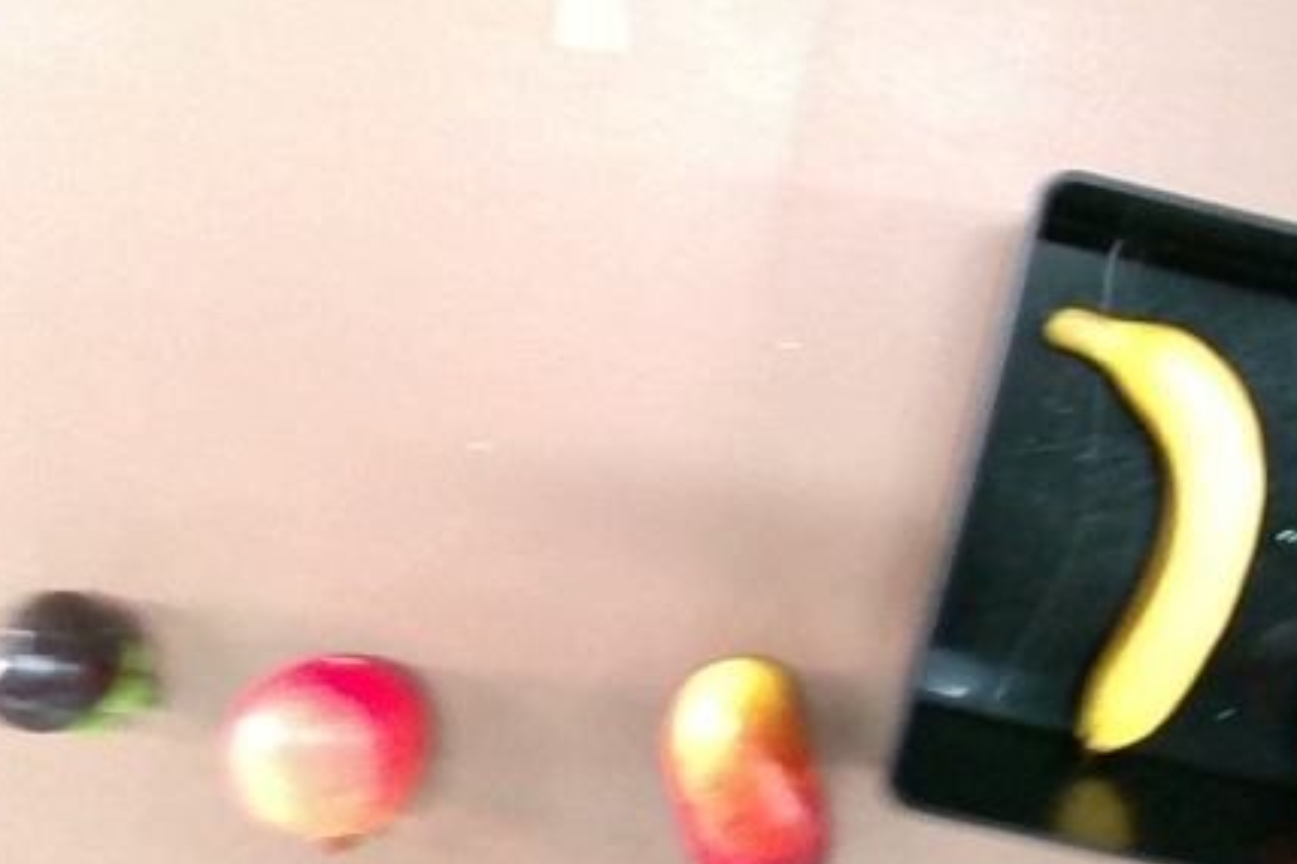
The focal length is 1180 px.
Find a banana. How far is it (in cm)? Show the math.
Location: (1168, 525)
Edges: (1148, 321), (1180, 705)
Size in pixels = √((1180 − 1148)² + (705 − 321)²) = 385 px
Actual size ≈ 16.7 cm
Distance from the camera = focal length × actual size / size in pixels = 1180 × 16.7 / 385 = 51.2 cm
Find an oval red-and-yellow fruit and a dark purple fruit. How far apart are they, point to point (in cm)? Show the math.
Oval red-and-yellow fruit: at (750, 786), depth ≈ 49.8 cm
Dark purple fruit: at (56, 659), depth ≈ 50.7 cm
Gap in the image plane ≈ 30.7 cm
Depth gap = 50.7 − 49.8 = 0.9 cm
Distance = √(gap in the image plane² + depth gap²) = √(30.7² + 0.9²) = 30.7 cm
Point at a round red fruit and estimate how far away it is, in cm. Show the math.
Location: (331, 741)
Edges: (328, 656), (328, 841)
Size in pixels = 841 − 656 = 185 px
Actual size ≈ 8.0 cm
Distance from the camera = focal length × actual size / size in pixels = 1180 × 8.0 / 185 = 51.0 cm
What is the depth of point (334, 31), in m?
0.490
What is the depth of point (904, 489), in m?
0.522
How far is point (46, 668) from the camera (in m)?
0.505
